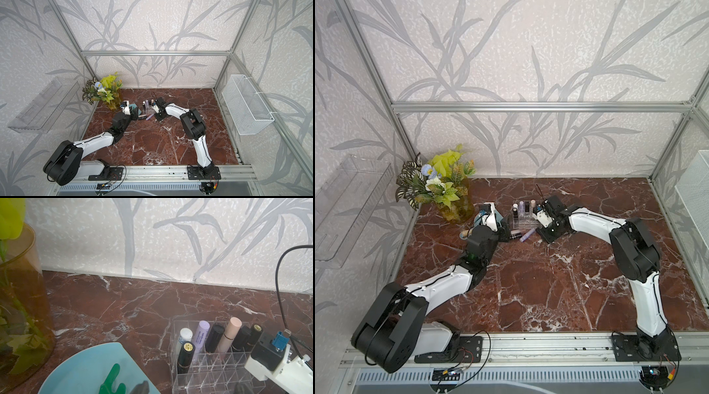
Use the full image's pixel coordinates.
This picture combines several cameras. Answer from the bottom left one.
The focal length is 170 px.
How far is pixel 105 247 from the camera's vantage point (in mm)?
476

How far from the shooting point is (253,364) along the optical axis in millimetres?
188

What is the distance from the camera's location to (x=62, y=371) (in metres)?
0.272

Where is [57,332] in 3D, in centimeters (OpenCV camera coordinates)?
(-16.6, 5.9, 33.8)

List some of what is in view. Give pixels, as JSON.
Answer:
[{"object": "clear organizer", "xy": [214, 380]}]

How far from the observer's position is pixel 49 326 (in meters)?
0.302

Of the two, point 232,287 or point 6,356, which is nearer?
point 6,356

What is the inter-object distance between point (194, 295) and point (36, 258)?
33.4 cm

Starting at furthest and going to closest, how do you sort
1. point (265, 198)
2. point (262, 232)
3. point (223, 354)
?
point (262, 232) → point (265, 198) → point (223, 354)

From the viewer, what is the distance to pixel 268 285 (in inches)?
22.50

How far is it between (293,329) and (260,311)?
9.6cm

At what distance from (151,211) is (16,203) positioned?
0.819ft

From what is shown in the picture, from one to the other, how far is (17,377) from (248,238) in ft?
1.841

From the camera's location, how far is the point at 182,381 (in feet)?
0.854

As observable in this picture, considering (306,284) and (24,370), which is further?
(306,284)

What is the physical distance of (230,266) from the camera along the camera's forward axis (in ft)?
1.711

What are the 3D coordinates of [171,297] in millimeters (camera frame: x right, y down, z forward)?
(41, 3, 440)

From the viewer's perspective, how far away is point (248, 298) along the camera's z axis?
0.479 m
